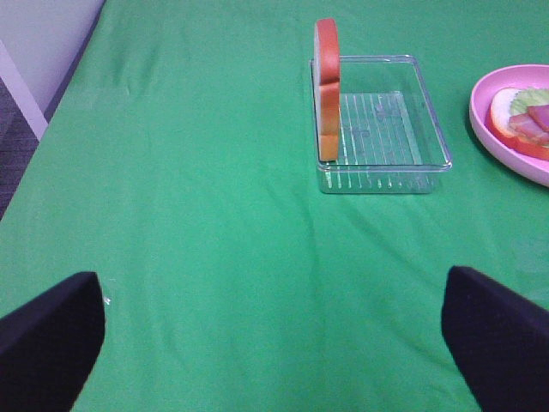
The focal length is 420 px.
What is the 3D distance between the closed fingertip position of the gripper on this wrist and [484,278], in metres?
0.056

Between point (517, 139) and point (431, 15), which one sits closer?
point (517, 139)

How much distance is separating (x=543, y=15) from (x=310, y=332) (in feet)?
2.177

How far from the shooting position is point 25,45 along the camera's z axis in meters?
0.534

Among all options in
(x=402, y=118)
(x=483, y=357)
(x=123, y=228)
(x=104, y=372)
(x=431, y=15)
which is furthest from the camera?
(x=431, y=15)

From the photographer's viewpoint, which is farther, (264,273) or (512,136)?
(512,136)

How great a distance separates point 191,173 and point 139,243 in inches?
3.96

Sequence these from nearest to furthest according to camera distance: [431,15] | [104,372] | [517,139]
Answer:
[104,372] < [517,139] < [431,15]

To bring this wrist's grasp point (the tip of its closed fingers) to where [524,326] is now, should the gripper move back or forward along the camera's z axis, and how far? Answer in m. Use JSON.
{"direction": "back", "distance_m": 0.034}

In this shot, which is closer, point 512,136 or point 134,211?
point 134,211

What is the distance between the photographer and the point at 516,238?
422 mm

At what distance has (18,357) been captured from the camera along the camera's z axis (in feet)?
0.271

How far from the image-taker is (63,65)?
2.023ft

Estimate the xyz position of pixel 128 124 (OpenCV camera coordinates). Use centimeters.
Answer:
(-18.2, -7.8, 53.4)

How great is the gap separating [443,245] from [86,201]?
1.221ft

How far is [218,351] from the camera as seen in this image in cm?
35.4

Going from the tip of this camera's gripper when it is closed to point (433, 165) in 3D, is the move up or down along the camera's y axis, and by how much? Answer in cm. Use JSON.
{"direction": "up", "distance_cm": 5.4}

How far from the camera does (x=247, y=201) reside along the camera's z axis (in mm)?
455

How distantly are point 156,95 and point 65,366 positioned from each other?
51.1 centimetres

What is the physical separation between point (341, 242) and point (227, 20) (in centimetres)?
45.2

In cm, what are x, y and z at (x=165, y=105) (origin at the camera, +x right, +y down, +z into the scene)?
(-14.1, -10.8, 55.8)

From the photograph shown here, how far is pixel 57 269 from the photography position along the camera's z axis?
40.4 cm

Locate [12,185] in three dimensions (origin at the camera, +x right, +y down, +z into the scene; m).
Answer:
(-0.806, -0.004, 1.323)

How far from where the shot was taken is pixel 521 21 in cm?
68.4

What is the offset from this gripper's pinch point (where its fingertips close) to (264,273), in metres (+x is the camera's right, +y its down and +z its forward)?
(-0.008, 0.049, 0.278)

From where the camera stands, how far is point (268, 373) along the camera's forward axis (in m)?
0.342

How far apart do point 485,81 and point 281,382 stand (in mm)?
439
